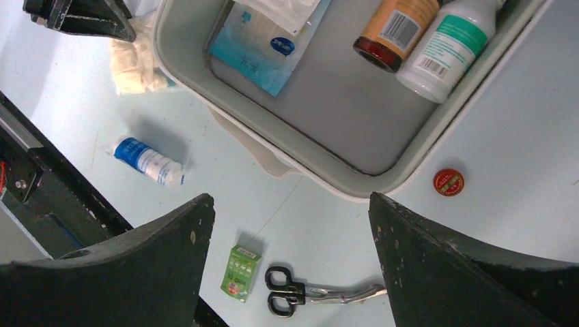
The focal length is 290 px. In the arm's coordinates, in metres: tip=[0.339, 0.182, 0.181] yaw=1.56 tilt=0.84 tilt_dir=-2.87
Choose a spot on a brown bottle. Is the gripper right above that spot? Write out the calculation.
Brown bottle: pixel (403, 17)
Going straight down, the gripper lands at: (323, 177)
Offset right in the picture ≈ 0.056 m
Offset up in the picture ≈ 0.125 m
Picture right, in the arm's axes = (cos(yaw), sin(yaw)) = (cos(1.56), sin(1.56)) = (0.011, 1.000)
Picture up, in the arm's axes = (-sin(yaw), cos(yaw)) = (-1.000, 0.011)
Move = offset right * picture right + offset up * picture up = 0.056 * (0.011, 1.000) + 0.125 * (-1.000, 0.011) = (-0.124, 0.057) m
Goal = tip + move = (0.339, 0.182) + (-0.124, 0.057) = (0.215, 0.239) m
Distance to move = sqrt((-0.124)^2 + 0.057^2) = 0.136 m
Lined up (within 0.02 m)? 0.136 >= 0.02, so no
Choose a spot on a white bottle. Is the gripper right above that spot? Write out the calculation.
White bottle: pixel (461, 30)
Going straight down, the gripper lands at: (323, 177)
Offset right in the picture ≈ 0.097 m
Offset up in the picture ≈ 0.110 m
Picture right, in the arm's axes = (cos(yaw), sin(yaw)) = (cos(1.56), sin(1.56)) = (0.011, 1.000)
Picture up, in the arm's axes = (-sin(yaw), cos(yaw)) = (-1.000, 0.011)
Move = offset right * picture right + offset up * picture up = 0.097 * (0.011, 1.000) + 0.110 * (-1.000, 0.011) = (-0.109, 0.098) m
Goal = tip + move = (0.339, 0.182) + (-0.109, 0.098) = (0.230, 0.280) m
Distance to move = sqrt((-0.109)^2 + 0.098^2) = 0.147 m
Lined up (within 0.02 m)? 0.147 >= 0.02, so no
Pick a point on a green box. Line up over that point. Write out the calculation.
Green box: pixel (244, 259)
Going straight down, the gripper lands at: (323, 177)
Offset right in the picture ≈ -0.106 m
Offset up in the picture ≈ -0.109 m
Picture right, in the arm's axes = (cos(yaw), sin(yaw)) = (cos(1.56), sin(1.56)) = (0.011, 1.000)
Picture up, in the arm's axes = (-sin(yaw), cos(yaw)) = (-1.000, 0.011)
Move = offset right * picture right + offset up * picture up = -0.106 * (0.011, 1.000) + (-0.109) * (-1.000, 0.011) = (0.108, -0.107) m
Goal = tip + move = (0.339, 0.182) + (0.108, -0.107) = (0.447, 0.075) m
Distance to move = sqrt(0.108^2 + (-0.107)^2) = 0.152 m
Lined up before the move (within 0.02 m)? 0.152 >= 0.02, so no
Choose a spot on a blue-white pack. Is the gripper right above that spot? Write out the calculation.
Blue-white pack: pixel (254, 45)
Going straight down, the gripper lands at: (323, 177)
Offset right in the picture ≈ -0.086 m
Offset up in the picture ≈ 0.126 m
Picture right, in the arm's axes = (cos(yaw), sin(yaw)) = (cos(1.56), sin(1.56)) = (0.011, 1.000)
Picture up, in the arm's axes = (-sin(yaw), cos(yaw)) = (-1.000, 0.011)
Move = offset right * picture right + offset up * picture up = -0.086 * (0.011, 1.000) + 0.126 * (-1.000, 0.011) = (-0.127, -0.085) m
Goal = tip + move = (0.339, 0.182) + (-0.127, -0.085) = (0.212, 0.097) m
Distance to move = sqrt((-0.127)^2 + (-0.085)^2) = 0.153 m
Lined up (within 0.02 m)? 0.153 >= 0.02, so no
